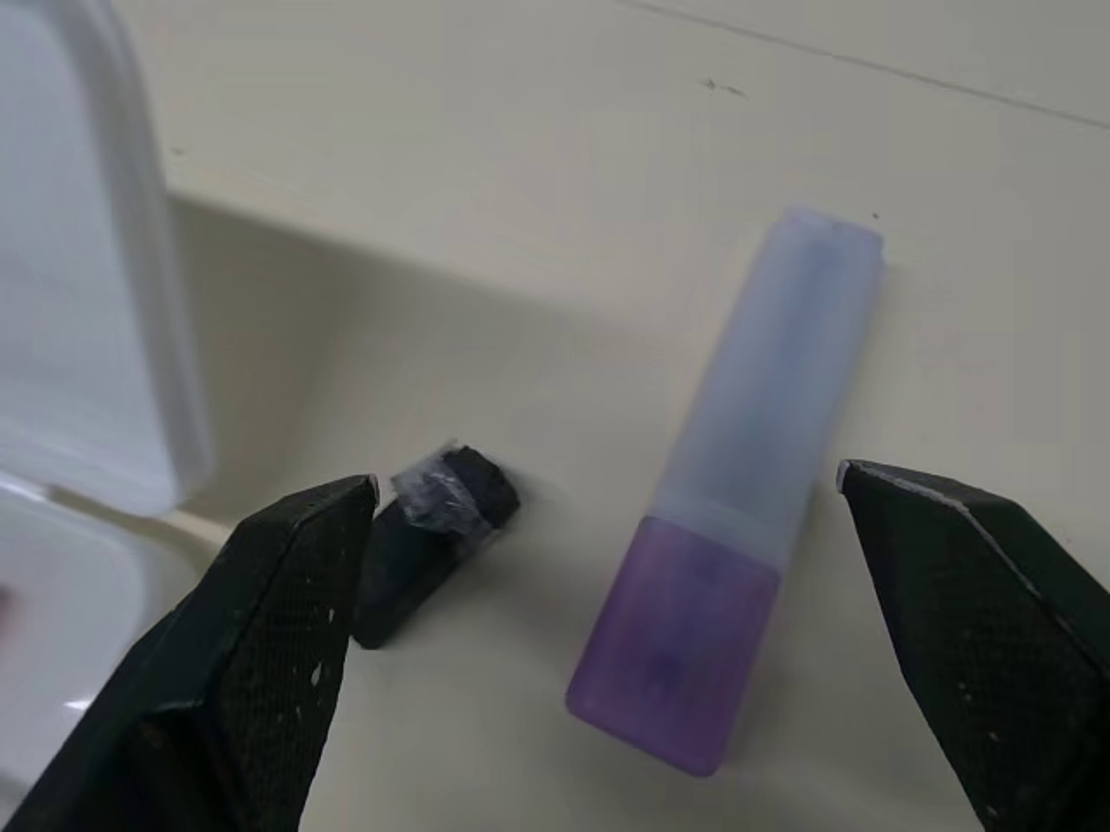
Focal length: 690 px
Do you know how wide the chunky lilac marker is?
2.7 cm
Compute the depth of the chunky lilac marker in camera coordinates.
11.1 cm
